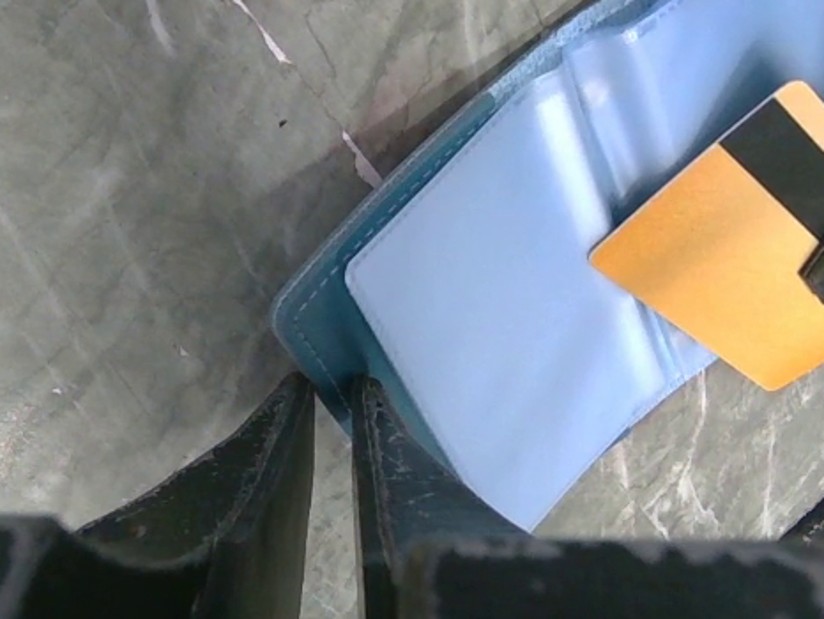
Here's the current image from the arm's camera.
Q1. Determine the left-right offset of the orange-gold credit card at column 706, row 253 from the fingertips. In cm, please. Leave out the unit. Use signs: + is right.
A1. +8

Q2. Tell me how far into the scene the orange-gold credit card at column 706, row 253 sits, measured from the camera. In cm, please. Leave out the unit.
A2. 17

